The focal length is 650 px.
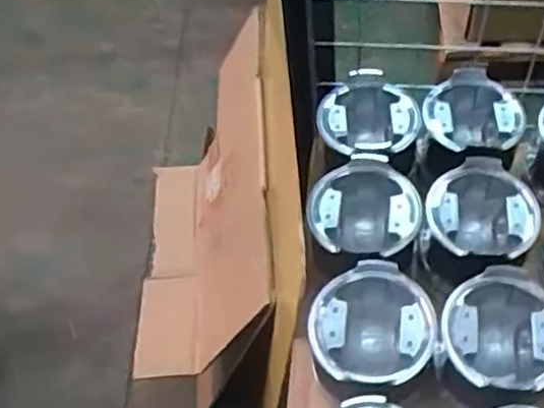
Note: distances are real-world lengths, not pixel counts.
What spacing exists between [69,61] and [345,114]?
117.6 centimetres

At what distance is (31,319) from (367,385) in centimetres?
95.1

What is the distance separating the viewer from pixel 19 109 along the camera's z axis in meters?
1.55

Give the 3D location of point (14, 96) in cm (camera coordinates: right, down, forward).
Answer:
(-57.5, -24.6, 159.3)

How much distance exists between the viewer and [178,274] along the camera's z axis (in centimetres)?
100.4

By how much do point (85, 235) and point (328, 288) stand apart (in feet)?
3.40

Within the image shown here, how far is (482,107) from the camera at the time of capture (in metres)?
0.66

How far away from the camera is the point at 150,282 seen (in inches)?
39.53

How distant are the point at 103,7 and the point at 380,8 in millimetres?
1342

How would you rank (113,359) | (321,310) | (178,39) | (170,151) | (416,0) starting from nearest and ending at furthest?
(321,310) < (416,0) < (113,359) < (170,151) < (178,39)

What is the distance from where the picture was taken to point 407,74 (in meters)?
0.70

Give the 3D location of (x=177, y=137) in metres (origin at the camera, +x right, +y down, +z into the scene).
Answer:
(-0.201, -0.145, 1.480)

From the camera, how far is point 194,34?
5.443ft

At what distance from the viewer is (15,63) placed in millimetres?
1638

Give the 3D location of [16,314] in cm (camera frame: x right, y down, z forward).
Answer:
(-46.2, 20.4, 128.5)

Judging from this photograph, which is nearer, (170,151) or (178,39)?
(170,151)

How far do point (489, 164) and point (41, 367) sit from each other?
0.92m

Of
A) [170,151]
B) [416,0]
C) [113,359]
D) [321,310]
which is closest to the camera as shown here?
[321,310]

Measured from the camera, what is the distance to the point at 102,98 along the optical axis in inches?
62.83

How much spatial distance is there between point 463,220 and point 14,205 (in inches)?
46.09

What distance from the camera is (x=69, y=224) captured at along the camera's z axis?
1.47 metres

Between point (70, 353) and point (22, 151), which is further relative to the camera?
point (22, 151)

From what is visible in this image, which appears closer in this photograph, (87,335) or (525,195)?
(525,195)
